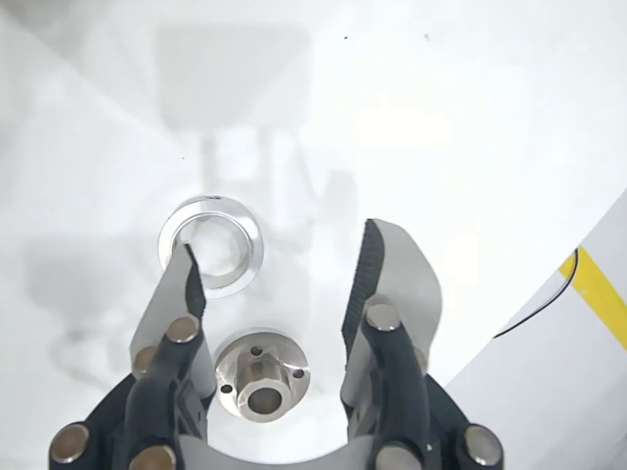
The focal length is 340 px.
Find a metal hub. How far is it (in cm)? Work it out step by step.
Location: (260, 378)
Endpoints: (258, 332), (267, 422)
Size in pixels = sqrt((267 - 258)^2 + (422 - 332)^2) = 90 px
True size ≈ 4.6 cm
Distance = focal length * true size / size in pixels = 340 * 4.6 / 90 = 17.4 cm
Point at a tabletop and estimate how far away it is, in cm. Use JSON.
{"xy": [33, 38], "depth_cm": 13.1}
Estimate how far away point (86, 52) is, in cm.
13.6
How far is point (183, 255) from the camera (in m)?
0.121
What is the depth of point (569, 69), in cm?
16.5
